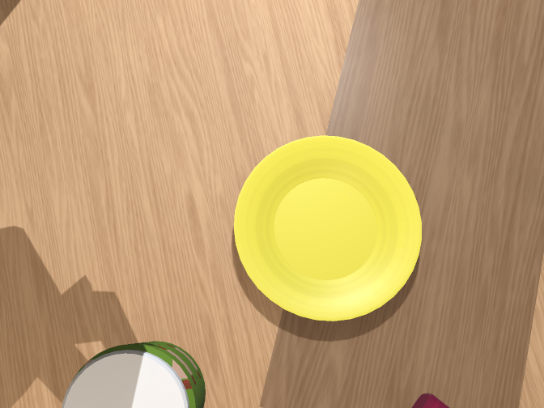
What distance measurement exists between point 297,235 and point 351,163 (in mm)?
84

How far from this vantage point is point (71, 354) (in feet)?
1.723

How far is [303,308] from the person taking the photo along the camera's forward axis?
0.528m

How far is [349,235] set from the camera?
0.557 m

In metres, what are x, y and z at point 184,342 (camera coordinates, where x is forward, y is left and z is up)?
(0.533, 0.078, -0.124)

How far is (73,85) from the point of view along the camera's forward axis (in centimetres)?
57.7

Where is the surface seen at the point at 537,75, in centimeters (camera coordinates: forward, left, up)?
(60.5, -26.1, 12.6)

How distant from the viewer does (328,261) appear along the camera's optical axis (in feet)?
1.808

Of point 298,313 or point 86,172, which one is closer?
point 298,313

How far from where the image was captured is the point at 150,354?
38.8cm

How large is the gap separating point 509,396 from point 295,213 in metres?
0.247

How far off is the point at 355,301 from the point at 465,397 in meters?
0.127

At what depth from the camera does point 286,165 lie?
1.831 feet

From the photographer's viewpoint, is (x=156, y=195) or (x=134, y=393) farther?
(x=156, y=195)

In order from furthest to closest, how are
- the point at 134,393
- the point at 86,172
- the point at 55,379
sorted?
the point at 86,172 → the point at 55,379 → the point at 134,393

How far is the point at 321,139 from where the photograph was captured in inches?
22.00

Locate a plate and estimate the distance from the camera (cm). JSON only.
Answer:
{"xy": [328, 228], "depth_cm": 55.7}

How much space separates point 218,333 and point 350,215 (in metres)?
0.162
